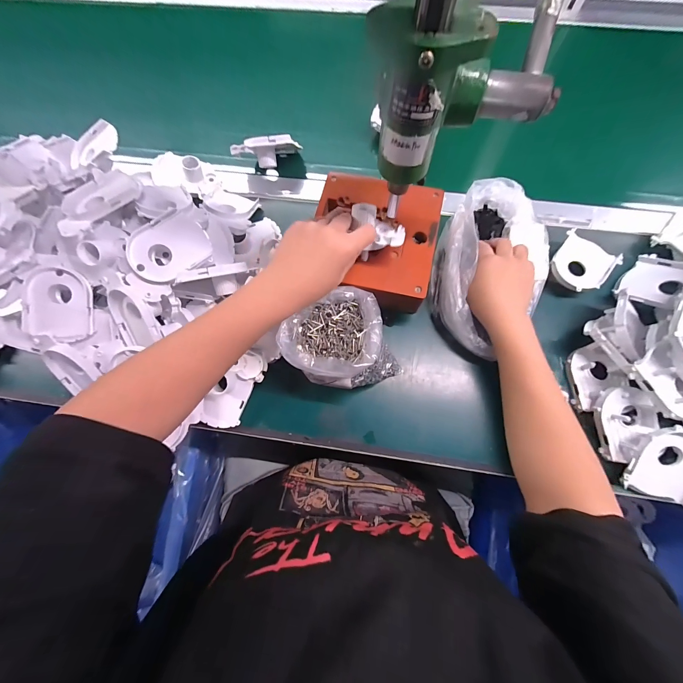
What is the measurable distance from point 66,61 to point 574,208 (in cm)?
132.5

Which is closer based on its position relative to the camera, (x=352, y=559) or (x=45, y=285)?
(x=352, y=559)

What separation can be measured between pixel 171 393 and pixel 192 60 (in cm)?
127.5

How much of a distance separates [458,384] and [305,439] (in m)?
0.203

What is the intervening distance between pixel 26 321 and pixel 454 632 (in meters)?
0.502

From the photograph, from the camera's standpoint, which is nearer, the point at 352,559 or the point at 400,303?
the point at 352,559

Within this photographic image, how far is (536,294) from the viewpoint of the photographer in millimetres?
385

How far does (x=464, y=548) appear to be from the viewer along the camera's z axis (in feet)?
0.747

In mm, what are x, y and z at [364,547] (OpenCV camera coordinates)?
(17, 152, 220)

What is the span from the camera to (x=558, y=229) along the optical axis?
409 millimetres

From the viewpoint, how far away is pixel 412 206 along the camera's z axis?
36.7cm

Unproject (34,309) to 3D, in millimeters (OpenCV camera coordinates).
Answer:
(-358, -37, 347)

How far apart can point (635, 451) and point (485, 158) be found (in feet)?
2.789

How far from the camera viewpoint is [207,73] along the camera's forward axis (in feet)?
3.377

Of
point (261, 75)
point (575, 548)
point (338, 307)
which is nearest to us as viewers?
point (575, 548)

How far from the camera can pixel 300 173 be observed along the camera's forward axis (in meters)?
0.503

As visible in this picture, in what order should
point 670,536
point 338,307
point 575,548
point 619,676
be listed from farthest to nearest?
point 670,536, point 338,307, point 575,548, point 619,676

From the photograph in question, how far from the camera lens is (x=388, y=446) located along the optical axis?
1.184 feet

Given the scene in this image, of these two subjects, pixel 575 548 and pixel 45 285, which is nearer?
pixel 575 548

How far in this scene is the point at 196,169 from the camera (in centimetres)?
44.0

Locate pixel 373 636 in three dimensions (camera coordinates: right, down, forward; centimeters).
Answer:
(1.9, 17.5, 17.7)

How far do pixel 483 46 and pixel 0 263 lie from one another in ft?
1.660

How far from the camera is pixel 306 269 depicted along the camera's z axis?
0.873 feet
